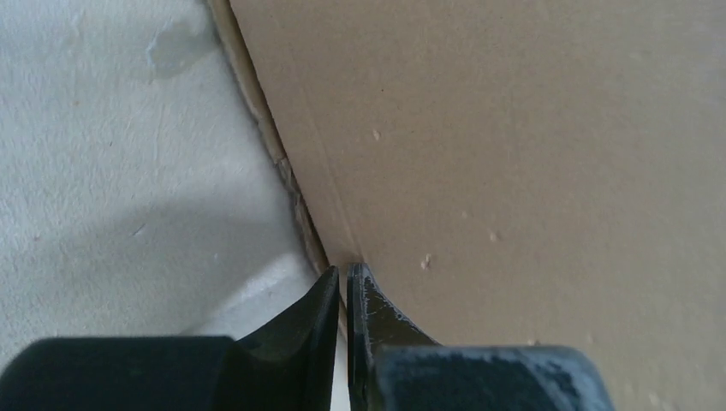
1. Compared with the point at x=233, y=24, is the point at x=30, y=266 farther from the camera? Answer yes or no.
No.
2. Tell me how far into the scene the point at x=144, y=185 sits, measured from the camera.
Around 12.1 cm.
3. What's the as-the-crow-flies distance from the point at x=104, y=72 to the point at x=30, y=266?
Around 6.0 cm.
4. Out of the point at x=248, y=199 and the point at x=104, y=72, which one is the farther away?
The point at x=248, y=199.
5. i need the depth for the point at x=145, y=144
Around 12.0 cm.
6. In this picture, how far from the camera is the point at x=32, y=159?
Around 10.1 cm.
